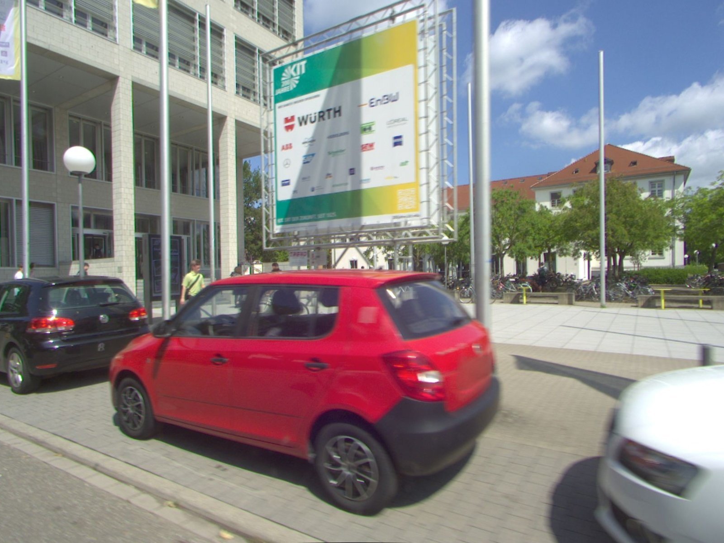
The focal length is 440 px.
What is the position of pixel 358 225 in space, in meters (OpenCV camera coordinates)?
(-0.06, -0.74, 7.39)

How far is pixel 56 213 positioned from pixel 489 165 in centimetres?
2203

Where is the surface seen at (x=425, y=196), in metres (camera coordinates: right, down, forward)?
(1.04, -1.19, 7.43)

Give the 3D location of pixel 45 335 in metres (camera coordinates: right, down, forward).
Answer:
(-3.99, 0.78, 5.50)

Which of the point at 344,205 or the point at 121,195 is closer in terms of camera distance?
the point at 344,205

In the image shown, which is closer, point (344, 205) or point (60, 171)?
point (344, 205)

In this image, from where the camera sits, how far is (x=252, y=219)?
7214 cm

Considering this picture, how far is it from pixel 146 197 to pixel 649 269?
4170 centimetres

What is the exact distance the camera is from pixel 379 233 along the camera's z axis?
7.27m

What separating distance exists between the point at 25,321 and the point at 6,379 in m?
1.64

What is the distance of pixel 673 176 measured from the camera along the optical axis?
47929mm

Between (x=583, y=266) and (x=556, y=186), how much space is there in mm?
12700

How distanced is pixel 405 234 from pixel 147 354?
15.0 ft

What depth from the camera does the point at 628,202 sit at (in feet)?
83.5

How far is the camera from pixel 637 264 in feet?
146

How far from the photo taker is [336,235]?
763cm

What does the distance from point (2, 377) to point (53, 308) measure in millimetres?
2216

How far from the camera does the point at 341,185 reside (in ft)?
24.7

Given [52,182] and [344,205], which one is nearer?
[344,205]

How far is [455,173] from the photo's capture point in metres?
7.19

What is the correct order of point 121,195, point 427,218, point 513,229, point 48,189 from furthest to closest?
point 513,229 → point 48,189 → point 121,195 → point 427,218

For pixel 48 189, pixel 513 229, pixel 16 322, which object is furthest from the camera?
pixel 513 229

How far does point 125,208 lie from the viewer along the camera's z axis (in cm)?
1751
